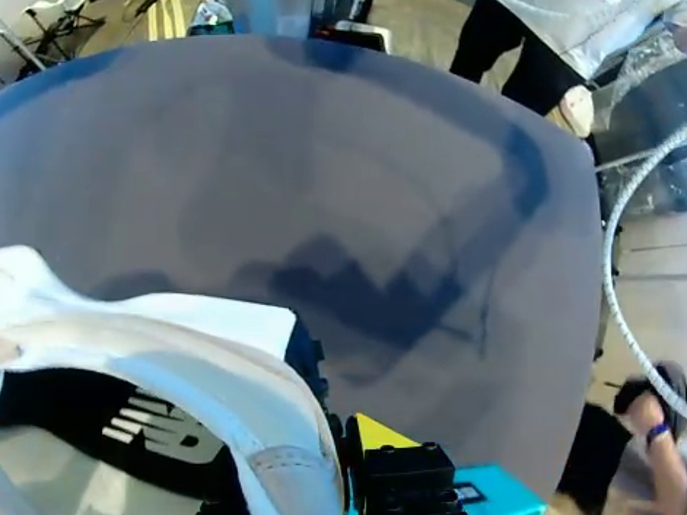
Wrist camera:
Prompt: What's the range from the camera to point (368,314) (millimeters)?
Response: The camera is 375 millimeters from point (368,314).

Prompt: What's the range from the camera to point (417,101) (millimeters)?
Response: The camera is 431 millimeters from point (417,101).

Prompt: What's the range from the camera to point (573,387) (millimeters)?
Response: The camera is 424 millimeters from point (573,387).

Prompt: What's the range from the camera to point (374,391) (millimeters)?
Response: The camera is 363 millimeters from point (374,391).

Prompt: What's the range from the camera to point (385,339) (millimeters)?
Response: The camera is 374 millimeters from point (385,339).

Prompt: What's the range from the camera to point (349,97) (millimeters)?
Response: The camera is 412 millimeters from point (349,97).

